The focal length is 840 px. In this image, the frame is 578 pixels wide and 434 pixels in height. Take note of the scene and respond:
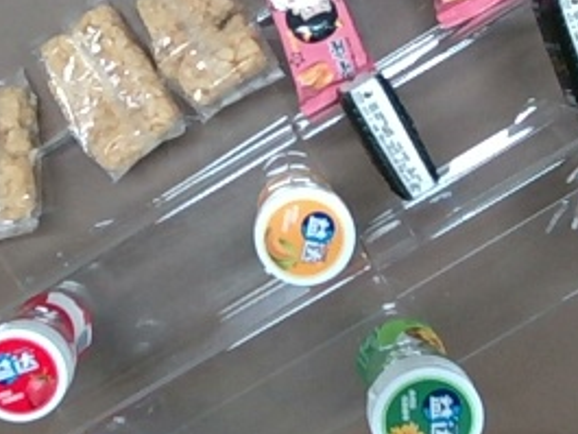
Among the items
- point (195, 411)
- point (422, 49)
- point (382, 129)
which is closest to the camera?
point (382, 129)

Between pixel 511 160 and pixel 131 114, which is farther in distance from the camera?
pixel 511 160

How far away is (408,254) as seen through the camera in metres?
0.64

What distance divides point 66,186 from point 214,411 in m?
0.20

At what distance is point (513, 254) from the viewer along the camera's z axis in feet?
2.10

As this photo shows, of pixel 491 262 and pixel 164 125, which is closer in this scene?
pixel 164 125

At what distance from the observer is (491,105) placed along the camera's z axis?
61.8 cm

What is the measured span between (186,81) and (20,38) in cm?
14.1

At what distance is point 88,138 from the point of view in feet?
1.90

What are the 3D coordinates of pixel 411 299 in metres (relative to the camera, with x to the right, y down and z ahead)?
(0.092, 0.062, 0.643)

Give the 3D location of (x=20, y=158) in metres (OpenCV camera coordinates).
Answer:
(-0.186, -0.041, 0.574)

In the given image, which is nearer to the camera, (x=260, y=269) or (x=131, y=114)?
(x=131, y=114)

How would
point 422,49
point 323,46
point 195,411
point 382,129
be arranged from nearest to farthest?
point 382,129, point 323,46, point 422,49, point 195,411

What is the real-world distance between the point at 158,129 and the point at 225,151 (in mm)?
71

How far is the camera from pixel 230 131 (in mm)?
617

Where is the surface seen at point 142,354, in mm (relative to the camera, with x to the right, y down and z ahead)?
(-112, 104, 646)

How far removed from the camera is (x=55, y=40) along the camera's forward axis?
0.58 m

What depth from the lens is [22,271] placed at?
633 mm

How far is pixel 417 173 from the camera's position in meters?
0.48

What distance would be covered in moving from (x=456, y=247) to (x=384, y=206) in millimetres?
64

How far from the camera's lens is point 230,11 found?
1.854 ft

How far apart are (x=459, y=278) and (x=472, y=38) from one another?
0.18m
